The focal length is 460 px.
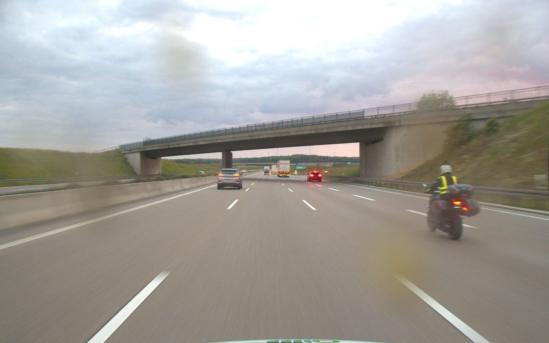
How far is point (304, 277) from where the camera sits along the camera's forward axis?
656 cm

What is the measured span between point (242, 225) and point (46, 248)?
5078 mm

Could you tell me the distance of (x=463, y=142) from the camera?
41997mm

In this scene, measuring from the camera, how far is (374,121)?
2113 inches

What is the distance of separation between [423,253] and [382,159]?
165 ft

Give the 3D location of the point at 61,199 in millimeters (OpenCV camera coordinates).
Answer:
(-6903, 929, 14671)

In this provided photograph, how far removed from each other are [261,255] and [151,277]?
230 cm

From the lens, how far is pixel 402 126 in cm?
5125

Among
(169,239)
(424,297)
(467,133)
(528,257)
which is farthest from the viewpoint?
(467,133)

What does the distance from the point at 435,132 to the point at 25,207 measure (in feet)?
140

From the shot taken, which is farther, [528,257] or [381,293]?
[528,257]

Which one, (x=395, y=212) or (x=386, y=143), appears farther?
(x=386, y=143)

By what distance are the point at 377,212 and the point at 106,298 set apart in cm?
1303

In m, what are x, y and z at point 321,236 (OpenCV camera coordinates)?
(0.98, 1.48, 10.53)

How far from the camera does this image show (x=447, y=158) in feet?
140

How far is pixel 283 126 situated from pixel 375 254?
58.7 metres

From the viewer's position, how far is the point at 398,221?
14004 millimetres

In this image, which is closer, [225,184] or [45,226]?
[45,226]

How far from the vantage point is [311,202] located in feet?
69.8

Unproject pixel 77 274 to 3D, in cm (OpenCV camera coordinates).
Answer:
(-288, 144, 660)

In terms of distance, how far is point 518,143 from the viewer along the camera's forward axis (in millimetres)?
32835

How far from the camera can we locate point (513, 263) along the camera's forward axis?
25.2ft

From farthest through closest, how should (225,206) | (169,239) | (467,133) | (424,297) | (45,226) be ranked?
(467,133) → (225,206) → (45,226) → (169,239) → (424,297)
